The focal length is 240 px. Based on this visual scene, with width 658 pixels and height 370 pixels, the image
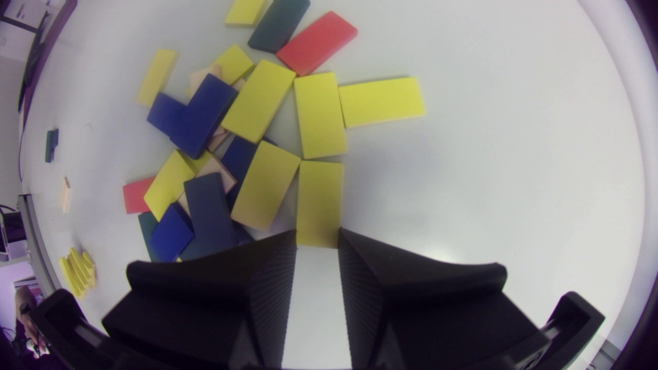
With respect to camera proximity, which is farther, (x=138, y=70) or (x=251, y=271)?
(x=138, y=70)

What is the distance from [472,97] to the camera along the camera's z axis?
108 millimetres

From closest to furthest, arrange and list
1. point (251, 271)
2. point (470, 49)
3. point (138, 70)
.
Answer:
point (251, 271), point (470, 49), point (138, 70)

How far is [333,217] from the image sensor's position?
0.120 meters

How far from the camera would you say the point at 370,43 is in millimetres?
113

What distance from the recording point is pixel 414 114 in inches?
4.20

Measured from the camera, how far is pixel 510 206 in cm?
10.7

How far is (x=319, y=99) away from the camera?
4.34 inches

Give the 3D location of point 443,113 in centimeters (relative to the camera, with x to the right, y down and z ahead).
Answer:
(6.5, -3.2, 11.0)

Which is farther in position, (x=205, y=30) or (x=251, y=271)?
(x=205, y=30)

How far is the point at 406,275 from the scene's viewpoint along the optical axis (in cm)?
5.5

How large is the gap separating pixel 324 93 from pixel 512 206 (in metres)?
0.129

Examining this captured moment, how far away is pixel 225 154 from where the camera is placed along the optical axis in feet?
0.374

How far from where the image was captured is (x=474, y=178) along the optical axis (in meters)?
0.109

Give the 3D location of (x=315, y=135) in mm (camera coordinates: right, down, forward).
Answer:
(-2, -18, 111)

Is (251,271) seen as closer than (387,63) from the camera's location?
Yes

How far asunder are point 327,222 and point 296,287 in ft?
0.133

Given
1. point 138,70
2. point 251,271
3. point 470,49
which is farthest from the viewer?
point 138,70

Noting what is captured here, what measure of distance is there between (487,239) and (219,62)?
186 millimetres

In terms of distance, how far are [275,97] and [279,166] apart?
0.034 metres

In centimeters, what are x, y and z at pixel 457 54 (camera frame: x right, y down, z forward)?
(8.0, -7.0, 10.8)

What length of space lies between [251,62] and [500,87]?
0.486 feet

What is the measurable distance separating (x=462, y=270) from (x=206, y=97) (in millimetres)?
128
